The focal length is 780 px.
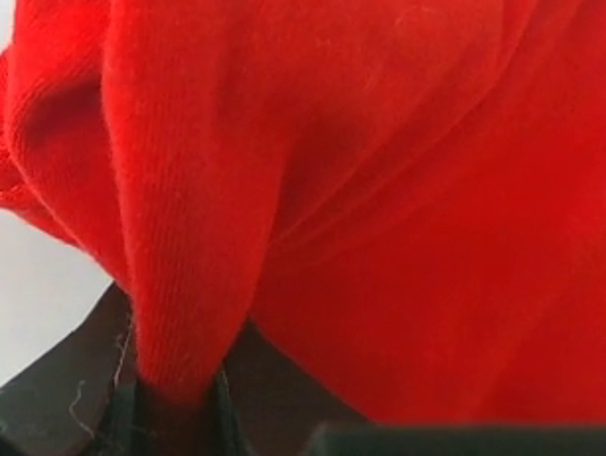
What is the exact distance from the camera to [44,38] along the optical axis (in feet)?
0.31

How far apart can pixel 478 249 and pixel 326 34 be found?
7.4 centimetres

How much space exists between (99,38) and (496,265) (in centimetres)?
11.1

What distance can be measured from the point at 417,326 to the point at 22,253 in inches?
10.65

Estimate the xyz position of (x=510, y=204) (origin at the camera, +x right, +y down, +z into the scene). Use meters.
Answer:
(0.044, -0.005, 0.176)

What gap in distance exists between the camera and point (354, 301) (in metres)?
0.16

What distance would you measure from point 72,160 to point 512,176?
0.11 metres

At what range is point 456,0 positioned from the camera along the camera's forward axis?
14.6 centimetres

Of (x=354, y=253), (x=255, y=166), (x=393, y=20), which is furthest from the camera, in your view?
(x=354, y=253)

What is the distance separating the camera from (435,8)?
0.463 feet

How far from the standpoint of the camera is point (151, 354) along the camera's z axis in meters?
0.10

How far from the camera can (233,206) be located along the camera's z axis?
0.10 meters

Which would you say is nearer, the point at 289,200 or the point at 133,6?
the point at 133,6

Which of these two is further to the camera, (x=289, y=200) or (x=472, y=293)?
(x=472, y=293)

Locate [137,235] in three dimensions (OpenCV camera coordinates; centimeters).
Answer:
(-2.0, 0.1, 9.1)

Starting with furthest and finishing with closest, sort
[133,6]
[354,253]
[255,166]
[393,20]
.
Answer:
[354,253]
[393,20]
[255,166]
[133,6]

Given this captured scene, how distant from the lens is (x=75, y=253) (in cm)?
40.6

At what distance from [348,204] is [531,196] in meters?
0.05

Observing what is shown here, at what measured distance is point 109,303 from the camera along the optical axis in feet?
0.40

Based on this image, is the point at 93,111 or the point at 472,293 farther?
the point at 472,293

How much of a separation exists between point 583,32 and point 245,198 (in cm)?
10.6

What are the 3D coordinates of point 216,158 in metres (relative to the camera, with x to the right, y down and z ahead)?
(-0.011, -0.009, 0.100)

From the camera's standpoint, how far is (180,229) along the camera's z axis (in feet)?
0.31
